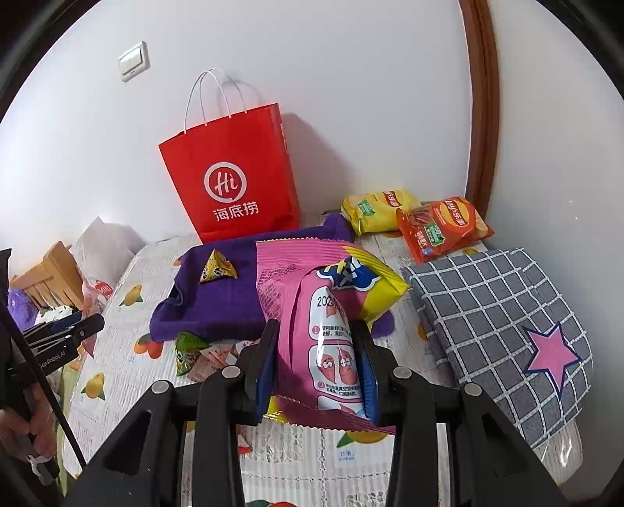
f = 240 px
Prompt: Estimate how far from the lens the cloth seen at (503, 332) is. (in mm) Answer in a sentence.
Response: Looking through the camera, the cloth seen at (503, 332) is about 245mm away.

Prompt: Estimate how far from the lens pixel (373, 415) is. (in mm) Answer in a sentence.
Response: Looking through the camera, pixel (373, 415) is about 64mm away.

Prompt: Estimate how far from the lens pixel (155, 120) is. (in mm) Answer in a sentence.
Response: Looking through the camera, pixel (155, 120) is about 392mm away.

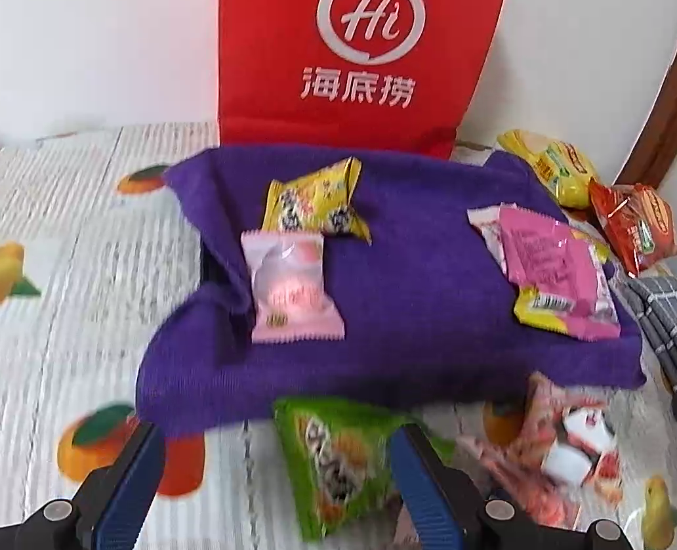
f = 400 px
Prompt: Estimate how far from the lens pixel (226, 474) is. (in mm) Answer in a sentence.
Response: Looking through the camera, pixel (226, 474) is about 176mm away.

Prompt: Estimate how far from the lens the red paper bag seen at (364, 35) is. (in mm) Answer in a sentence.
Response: Looking through the camera, the red paper bag seen at (364, 35) is about 274mm away.

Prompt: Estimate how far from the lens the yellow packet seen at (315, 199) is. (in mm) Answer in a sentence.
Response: Looking through the camera, the yellow packet seen at (315, 199) is about 266mm away.

